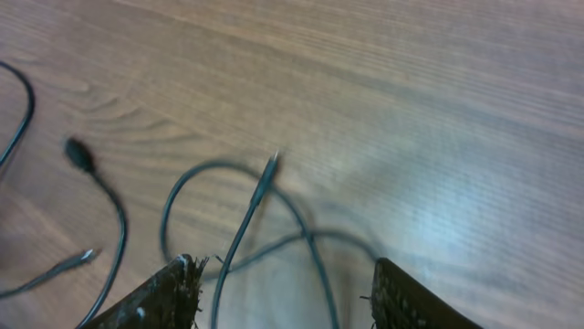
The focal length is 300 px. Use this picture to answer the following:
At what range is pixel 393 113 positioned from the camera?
0.20 metres

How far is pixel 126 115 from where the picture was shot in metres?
0.26

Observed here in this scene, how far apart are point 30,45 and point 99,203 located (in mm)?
213

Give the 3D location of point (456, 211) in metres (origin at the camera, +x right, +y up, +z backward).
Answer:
(0.103, -0.030, -0.181)

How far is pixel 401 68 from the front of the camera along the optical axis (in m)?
0.21

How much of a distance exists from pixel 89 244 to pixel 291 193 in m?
0.18

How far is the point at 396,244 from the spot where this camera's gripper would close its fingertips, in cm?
11.4

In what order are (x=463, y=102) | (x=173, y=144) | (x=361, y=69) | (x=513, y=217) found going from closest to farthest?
1. (x=513, y=217)
2. (x=463, y=102)
3. (x=361, y=69)
4. (x=173, y=144)

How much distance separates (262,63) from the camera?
9.40 inches

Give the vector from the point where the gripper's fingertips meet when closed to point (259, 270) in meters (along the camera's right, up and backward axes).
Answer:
(-0.020, -0.039, -0.109)

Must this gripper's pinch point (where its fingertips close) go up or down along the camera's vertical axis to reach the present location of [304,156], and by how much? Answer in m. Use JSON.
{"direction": "up", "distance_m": 0.039}

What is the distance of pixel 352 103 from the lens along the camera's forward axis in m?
0.21

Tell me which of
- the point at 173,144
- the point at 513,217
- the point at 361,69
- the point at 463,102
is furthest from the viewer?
the point at 173,144

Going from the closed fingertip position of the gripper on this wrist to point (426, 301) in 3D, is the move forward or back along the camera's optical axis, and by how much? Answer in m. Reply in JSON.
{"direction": "back", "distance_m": 0.030}

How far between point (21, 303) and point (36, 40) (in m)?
0.27

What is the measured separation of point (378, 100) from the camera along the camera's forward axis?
208 millimetres

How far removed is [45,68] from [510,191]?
16.70 inches

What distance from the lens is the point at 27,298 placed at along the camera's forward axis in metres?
0.25

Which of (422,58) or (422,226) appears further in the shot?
(422,58)

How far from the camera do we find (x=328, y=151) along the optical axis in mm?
209

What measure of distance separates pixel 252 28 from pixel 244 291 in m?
0.21

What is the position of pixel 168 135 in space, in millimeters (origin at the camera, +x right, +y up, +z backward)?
(-101, 23, -247)

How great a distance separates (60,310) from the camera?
0.24 metres

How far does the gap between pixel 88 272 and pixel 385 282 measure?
254 mm

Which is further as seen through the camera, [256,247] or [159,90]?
[159,90]

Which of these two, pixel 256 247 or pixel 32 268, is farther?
pixel 32 268

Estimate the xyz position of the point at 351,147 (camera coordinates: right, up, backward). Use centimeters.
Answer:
(4.3, 1.1, -20.6)
